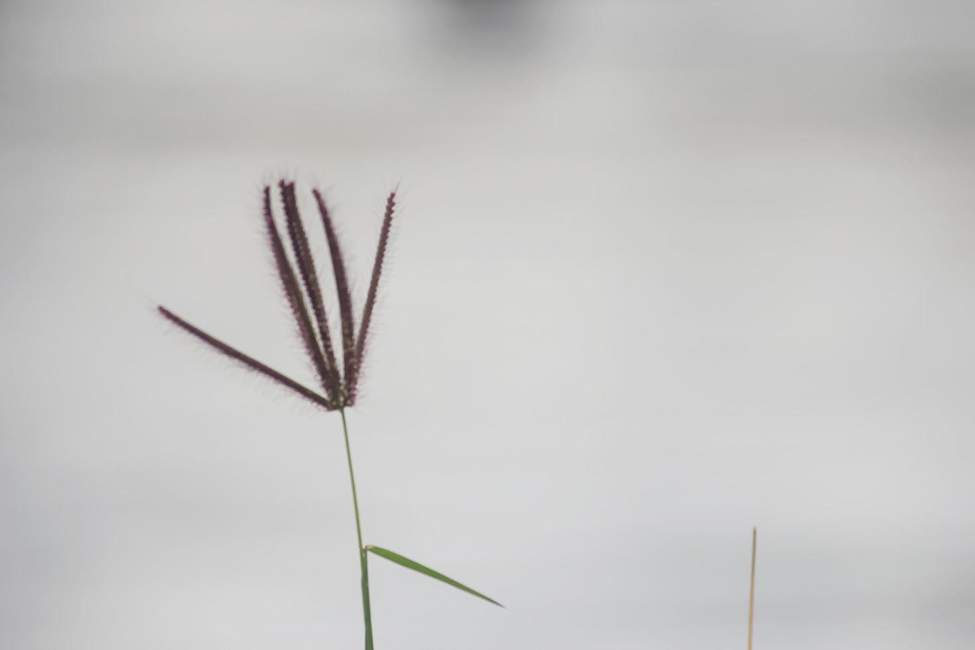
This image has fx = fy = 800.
Input: What would a ruler say the green leaf blade at [426, 571] is, lengthwise, in centimeters? Return JSON.
Output: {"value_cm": 4.1}
Input: what is distance of the green leaf blade at [426, 571] to the camera
Give it in centimeters. Return JSON.
Output: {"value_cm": 21.9}
